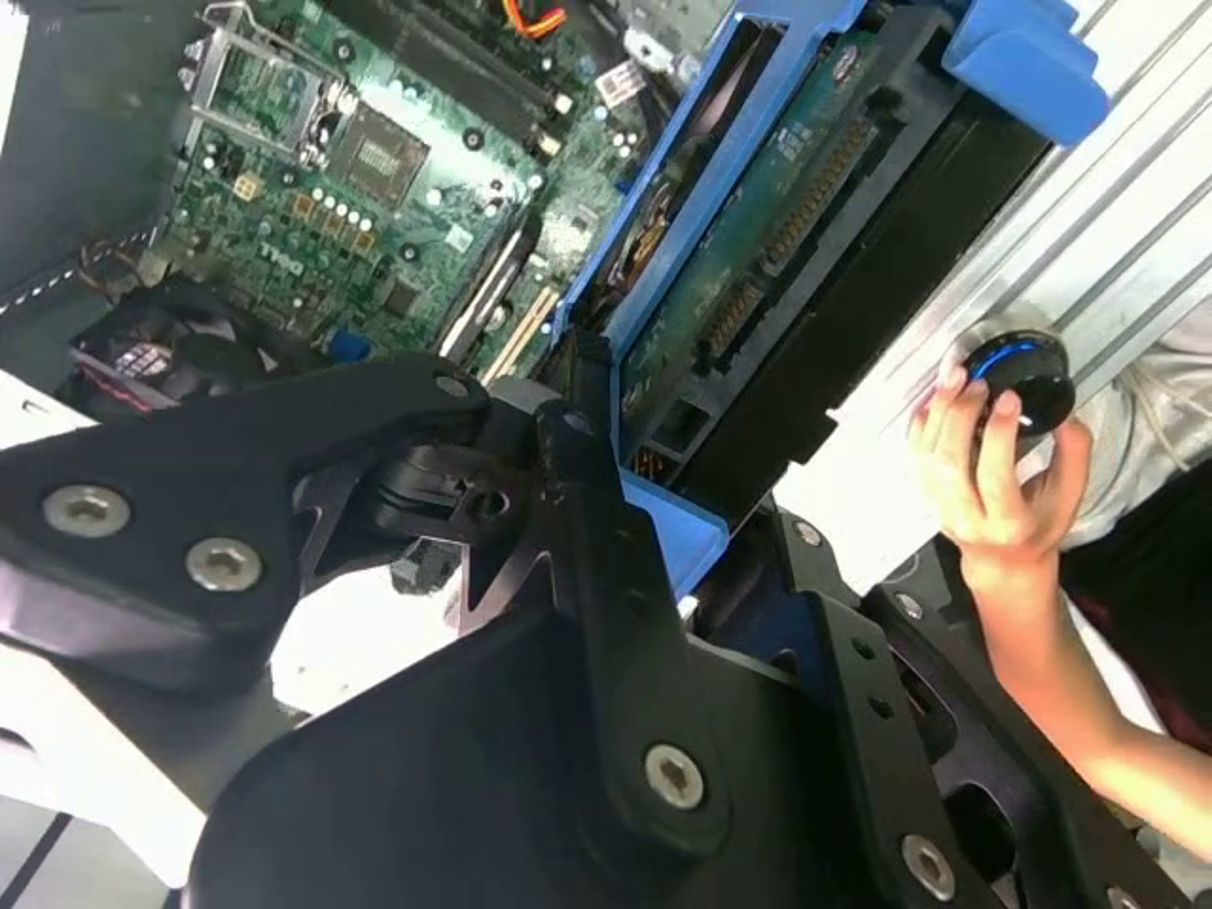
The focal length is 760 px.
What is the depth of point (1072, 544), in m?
0.809
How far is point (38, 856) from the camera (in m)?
1.108
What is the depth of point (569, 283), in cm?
43.6
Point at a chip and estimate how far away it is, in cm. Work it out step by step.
Location: (381, 156)
Edges: (343, 136), (414, 179)
Span in the image = sqrt((414 - 343)**2 + (179 - 136)**2) = 83 px
True span ~ 4.2 cm
Depth = focal length * true span / span in the image = 760 * 4.2 / 83 = 38.5 cm
